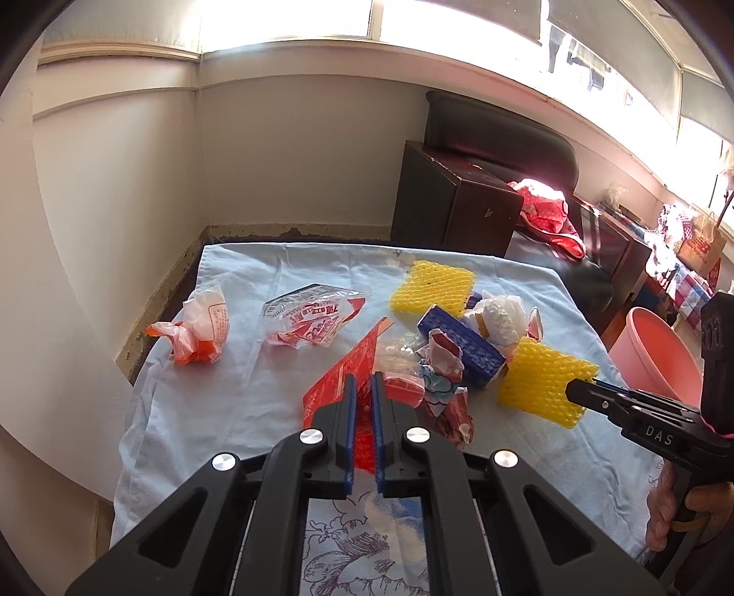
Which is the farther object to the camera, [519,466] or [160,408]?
[160,408]

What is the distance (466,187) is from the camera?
0.552 meters

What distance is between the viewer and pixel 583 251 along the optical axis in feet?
2.503

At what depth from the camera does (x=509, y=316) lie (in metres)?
0.220

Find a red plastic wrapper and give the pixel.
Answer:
(340, 390)

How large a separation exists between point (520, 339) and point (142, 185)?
42.59 inches

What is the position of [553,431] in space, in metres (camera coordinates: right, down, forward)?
(0.169, 0.108, 0.194)

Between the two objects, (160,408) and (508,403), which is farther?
(508,403)

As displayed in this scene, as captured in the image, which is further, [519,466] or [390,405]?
[390,405]

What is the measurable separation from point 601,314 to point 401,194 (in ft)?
3.218

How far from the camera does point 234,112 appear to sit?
35.02 inches

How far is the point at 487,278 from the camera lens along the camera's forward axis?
0.361 m

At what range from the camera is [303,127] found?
3.274ft

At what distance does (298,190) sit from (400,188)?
46.9 cm

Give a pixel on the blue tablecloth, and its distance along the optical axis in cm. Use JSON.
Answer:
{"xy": [257, 367], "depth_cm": 22.0}

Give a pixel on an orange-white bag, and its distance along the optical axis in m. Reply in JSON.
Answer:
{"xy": [202, 330], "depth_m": 0.196}

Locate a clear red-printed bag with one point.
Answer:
(312,314)

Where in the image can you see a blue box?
(460, 339)

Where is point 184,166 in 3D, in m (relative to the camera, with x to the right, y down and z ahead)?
(-0.761, -0.611, 0.901)

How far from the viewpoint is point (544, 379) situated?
185 mm

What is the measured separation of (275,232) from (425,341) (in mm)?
1297

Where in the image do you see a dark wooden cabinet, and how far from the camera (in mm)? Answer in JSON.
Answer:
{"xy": [449, 202], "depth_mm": 605}

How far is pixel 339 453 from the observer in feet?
0.246
